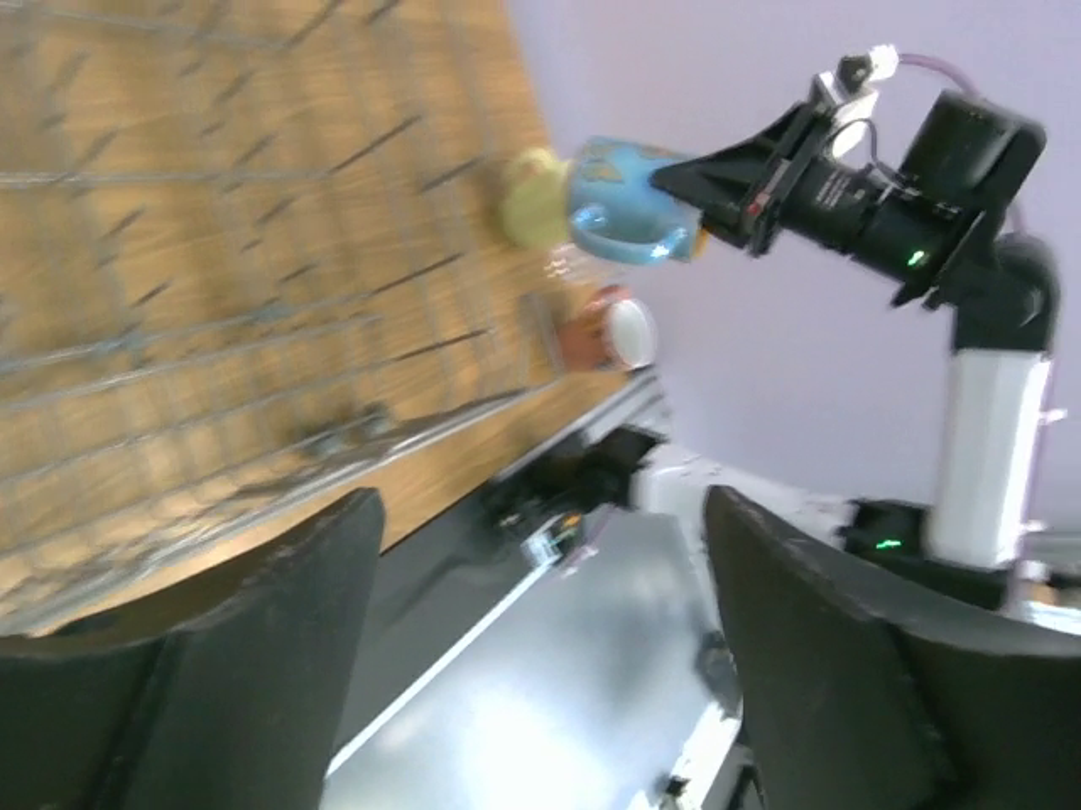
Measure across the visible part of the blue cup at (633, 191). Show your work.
Real size: about 9.5 cm
Opposite edges: (633, 144), (633, 264)
Apparent size = 264 - 144 = 120 px
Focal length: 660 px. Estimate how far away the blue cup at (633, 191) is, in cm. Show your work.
Depth = focal length * real size / apparent size = 660 * 9.5 / 120 = 52.2 cm
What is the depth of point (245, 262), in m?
0.528
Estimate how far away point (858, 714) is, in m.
0.073
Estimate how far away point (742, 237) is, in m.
0.478
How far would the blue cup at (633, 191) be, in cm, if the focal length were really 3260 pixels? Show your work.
Depth = focal length * real size / apparent size = 3260 * 9.5 / 120 = 258.1 cm
